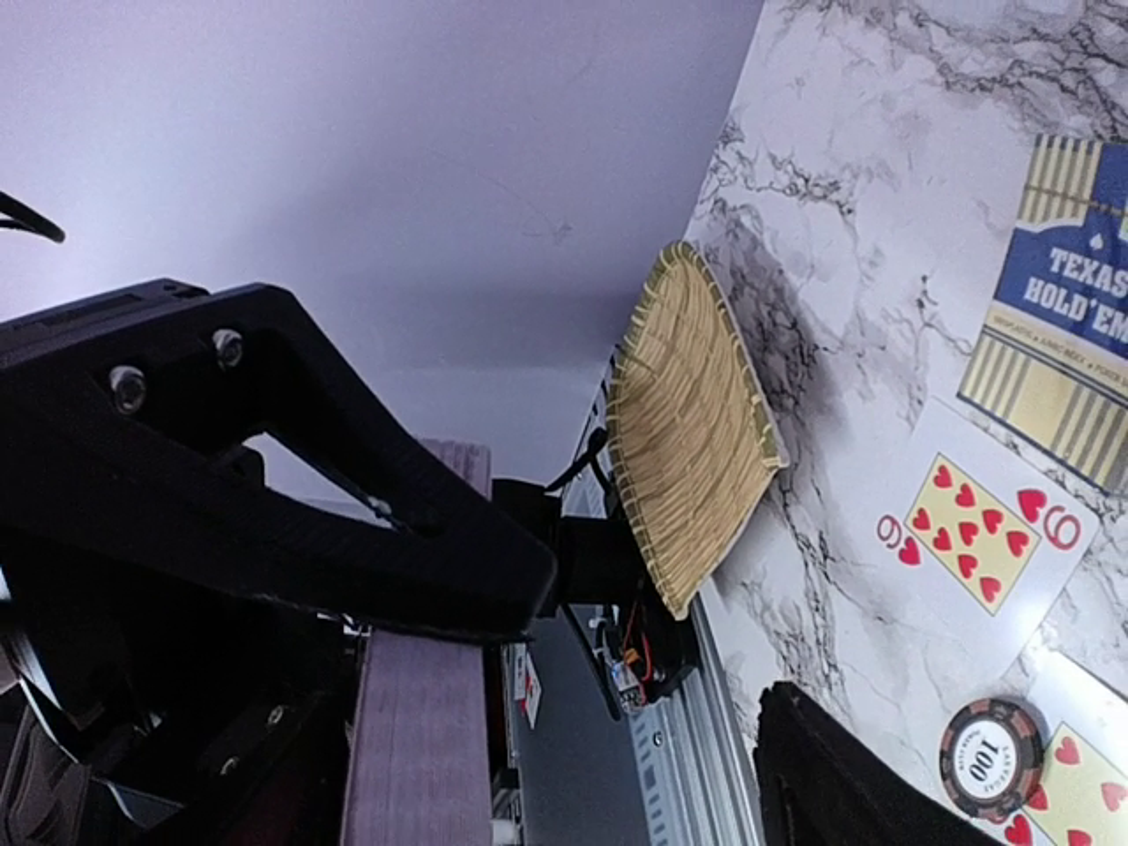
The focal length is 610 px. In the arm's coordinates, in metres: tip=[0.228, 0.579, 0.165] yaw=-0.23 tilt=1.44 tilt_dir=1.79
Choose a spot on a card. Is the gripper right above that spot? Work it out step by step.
Card: at (980, 538)
Where the gripper would land: (556, 726)
Offset right in the picture: about -0.008 m (measured in the arm's xy plane; from this camera angle, the point appears right of the landing spot)
Offset up in the picture: about 0.052 m
Picture right, in the arm's axes = (cos(yaw), sin(yaw)) = (cos(-0.23), sin(-0.23)) = (0.974, -0.228)
Picture up, in the arm's axes = (-sin(yaw), cos(yaw)) = (0.228, 0.974)
Move = offset right * picture right + offset up * picture up = -0.008 * (0.974, -0.228) + 0.052 * (0.228, 0.974) = (0.004, 0.052) m
Goal = tip + move = (0.228, 0.579) + (0.004, 0.052) = (0.232, 0.631) m
Distance to move = sqrt(0.004^2 + 0.052^2) = 0.052 m
Lined up (within 0.02 m)? 0.052 >= 0.02, so no
